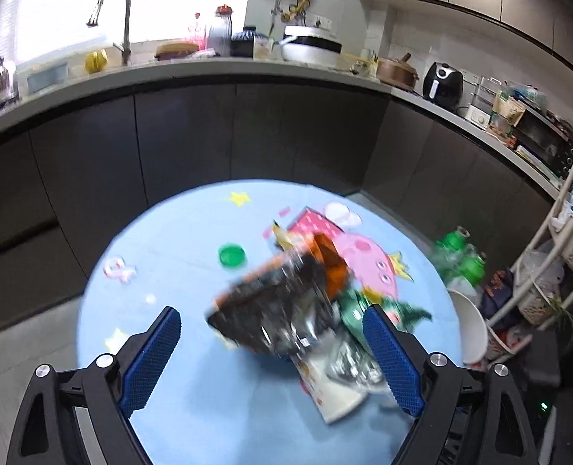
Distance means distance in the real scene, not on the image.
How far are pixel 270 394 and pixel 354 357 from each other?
3.72 inches

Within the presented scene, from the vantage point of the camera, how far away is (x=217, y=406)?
0.196 metres

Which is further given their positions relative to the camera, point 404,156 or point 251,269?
point 404,156

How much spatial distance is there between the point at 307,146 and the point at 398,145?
65.5 centimetres

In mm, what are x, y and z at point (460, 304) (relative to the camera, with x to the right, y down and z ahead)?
(439, 174, 495)

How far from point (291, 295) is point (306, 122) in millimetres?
1017

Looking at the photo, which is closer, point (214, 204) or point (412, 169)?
point (214, 204)

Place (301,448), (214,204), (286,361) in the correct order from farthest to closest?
1. (214,204)
2. (286,361)
3. (301,448)

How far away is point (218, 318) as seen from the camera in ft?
0.544

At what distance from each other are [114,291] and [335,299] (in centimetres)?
27.6

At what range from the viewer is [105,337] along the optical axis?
217 millimetres

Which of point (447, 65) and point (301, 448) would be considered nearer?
point (301, 448)

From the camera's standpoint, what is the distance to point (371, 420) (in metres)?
0.202

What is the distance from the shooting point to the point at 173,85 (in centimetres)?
59.9

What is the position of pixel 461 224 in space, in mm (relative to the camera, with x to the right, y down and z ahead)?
(1018, -57, 1190)

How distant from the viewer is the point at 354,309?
0.230 metres

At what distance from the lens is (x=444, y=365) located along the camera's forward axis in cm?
6.3

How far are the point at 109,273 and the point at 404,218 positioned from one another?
161.1cm

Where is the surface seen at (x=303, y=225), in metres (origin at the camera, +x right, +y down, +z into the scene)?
(0.029, -0.012, 0.432)

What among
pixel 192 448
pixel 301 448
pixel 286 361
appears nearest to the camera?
pixel 192 448

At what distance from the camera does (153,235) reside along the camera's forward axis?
356mm

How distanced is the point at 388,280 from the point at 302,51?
116.8cm

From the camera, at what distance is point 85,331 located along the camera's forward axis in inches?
8.37
